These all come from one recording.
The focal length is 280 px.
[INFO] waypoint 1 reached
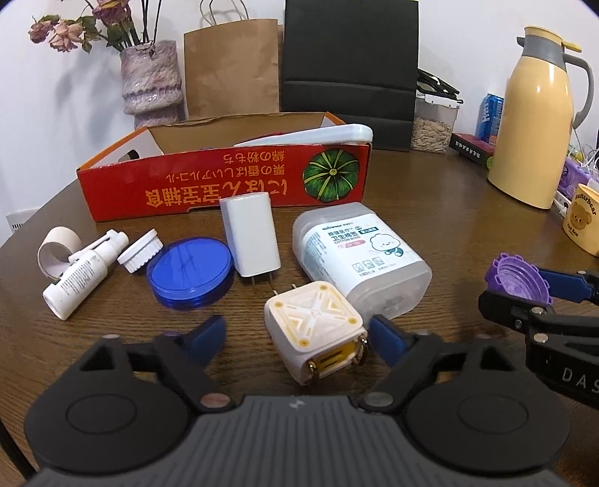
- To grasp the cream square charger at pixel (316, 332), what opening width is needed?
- 47 millimeters
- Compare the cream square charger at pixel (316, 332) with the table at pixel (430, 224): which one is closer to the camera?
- the cream square charger
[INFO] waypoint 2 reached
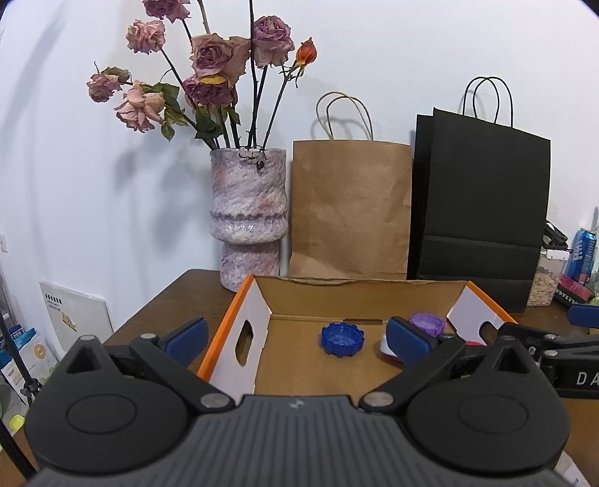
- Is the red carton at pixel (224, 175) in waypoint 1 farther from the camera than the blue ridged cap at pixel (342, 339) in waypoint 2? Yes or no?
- no
